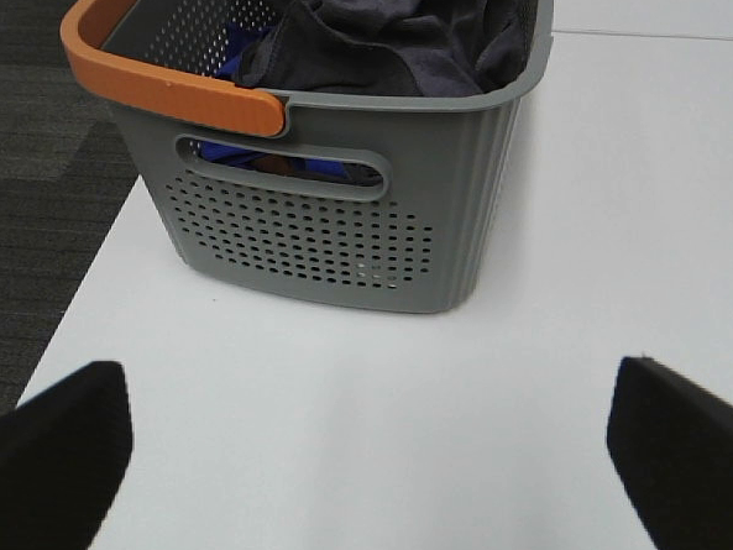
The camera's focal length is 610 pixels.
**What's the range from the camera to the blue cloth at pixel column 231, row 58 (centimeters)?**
approx. 52.9 cm

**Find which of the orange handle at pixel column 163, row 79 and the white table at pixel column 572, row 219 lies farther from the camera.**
the white table

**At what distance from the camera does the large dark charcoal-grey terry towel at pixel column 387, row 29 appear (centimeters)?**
approx. 49.9 cm

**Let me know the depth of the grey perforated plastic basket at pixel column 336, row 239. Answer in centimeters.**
approx. 37.5 cm

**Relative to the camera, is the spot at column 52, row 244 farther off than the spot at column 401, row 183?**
yes

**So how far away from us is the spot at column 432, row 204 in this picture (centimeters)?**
approx. 33.9 cm

